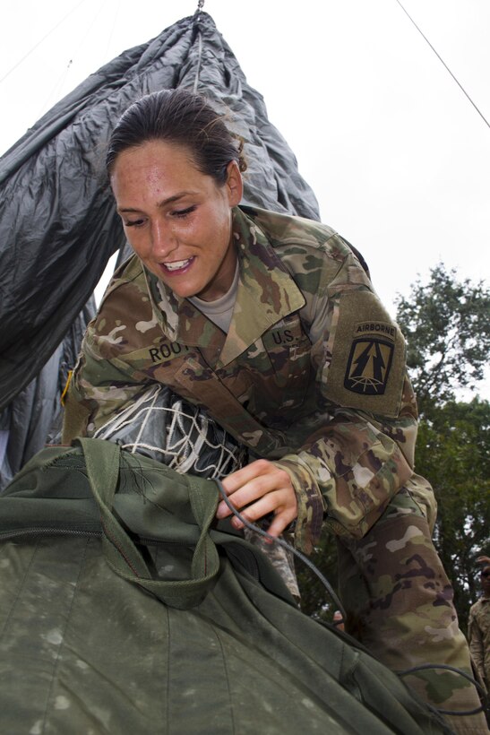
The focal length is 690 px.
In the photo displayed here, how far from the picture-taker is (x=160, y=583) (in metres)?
0.93

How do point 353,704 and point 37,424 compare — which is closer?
point 353,704

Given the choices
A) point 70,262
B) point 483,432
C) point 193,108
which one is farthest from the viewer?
point 483,432

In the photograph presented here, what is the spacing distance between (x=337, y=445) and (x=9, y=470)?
278 cm

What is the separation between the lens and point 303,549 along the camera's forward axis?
130 centimetres

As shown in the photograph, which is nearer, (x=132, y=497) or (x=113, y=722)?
(x=113, y=722)

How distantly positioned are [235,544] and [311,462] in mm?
347

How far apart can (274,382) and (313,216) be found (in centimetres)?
169

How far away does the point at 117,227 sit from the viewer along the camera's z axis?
3.14 meters

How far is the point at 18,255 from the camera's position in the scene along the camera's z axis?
2.88 metres

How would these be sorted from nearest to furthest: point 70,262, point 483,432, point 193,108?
1. point 193,108
2. point 70,262
3. point 483,432

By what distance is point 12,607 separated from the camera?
33.1 inches

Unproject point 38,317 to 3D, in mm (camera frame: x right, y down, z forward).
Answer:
(-909, -218, 3025)

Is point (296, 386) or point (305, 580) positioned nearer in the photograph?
point (296, 386)

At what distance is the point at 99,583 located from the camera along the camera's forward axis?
95 centimetres

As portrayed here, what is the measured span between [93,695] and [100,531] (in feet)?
1.06

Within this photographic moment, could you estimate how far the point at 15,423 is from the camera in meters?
3.84

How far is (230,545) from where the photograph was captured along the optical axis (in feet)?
3.61

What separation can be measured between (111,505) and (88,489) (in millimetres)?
58

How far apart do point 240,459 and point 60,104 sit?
90.7 inches

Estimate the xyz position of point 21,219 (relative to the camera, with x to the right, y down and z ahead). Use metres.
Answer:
(-0.95, -0.63, 2.91)

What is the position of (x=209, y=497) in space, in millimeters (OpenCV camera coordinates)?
(-59, 216, 1139)

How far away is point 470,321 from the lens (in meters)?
14.3
